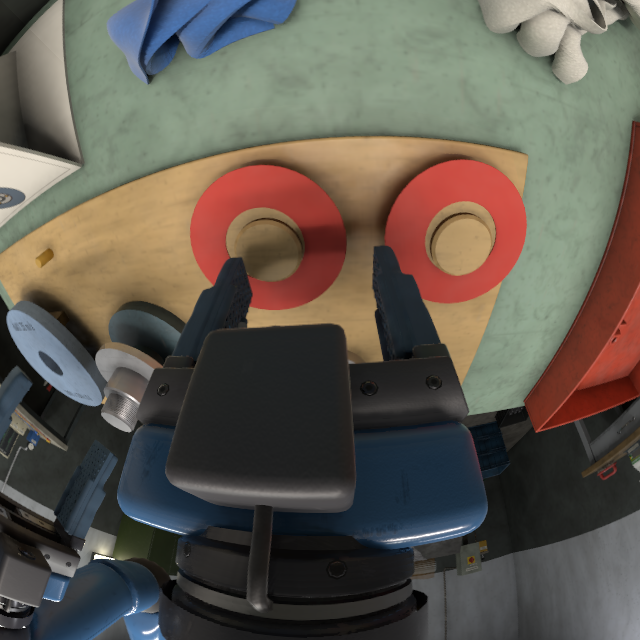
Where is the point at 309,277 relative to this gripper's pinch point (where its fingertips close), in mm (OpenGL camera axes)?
(-1, 0, -25)

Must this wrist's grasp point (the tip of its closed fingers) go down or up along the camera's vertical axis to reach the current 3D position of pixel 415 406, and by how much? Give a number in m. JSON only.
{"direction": "down", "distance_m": 0.050}

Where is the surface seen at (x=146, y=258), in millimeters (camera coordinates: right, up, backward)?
(-149, 53, -199)

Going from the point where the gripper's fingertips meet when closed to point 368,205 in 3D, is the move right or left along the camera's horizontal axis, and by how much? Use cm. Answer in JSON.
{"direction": "right", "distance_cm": 3.8}

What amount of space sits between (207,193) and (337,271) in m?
0.10

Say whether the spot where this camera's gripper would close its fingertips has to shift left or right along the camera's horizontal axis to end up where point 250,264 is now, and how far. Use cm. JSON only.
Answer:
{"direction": "left", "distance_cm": 3.8}

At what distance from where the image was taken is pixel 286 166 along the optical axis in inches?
6.05

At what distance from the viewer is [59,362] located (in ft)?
0.81

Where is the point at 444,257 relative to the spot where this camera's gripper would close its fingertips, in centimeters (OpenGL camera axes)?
(8.5, 1.1, -0.3)

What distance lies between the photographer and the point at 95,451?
0.447 feet

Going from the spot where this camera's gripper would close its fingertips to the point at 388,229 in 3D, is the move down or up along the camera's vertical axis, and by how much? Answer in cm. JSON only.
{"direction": "up", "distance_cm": 2.6}

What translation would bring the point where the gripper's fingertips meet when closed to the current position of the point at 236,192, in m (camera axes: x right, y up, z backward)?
(-0.043, 0.046, 0.012)

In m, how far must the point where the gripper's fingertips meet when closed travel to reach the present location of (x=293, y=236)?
0.02

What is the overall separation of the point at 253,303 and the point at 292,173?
9.8 centimetres

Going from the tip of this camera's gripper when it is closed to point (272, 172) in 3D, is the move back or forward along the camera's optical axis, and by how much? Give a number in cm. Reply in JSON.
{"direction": "back", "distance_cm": 1.9}

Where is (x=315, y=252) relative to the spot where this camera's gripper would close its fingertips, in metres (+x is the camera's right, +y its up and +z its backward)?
(0.003, 0.014, -0.013)

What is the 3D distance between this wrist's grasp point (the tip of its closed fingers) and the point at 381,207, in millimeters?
67

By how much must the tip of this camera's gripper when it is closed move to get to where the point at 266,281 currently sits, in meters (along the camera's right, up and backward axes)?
(-0.030, -0.002, -0.025)

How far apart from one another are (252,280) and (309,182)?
7.8 cm

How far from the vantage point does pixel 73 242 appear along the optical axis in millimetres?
185
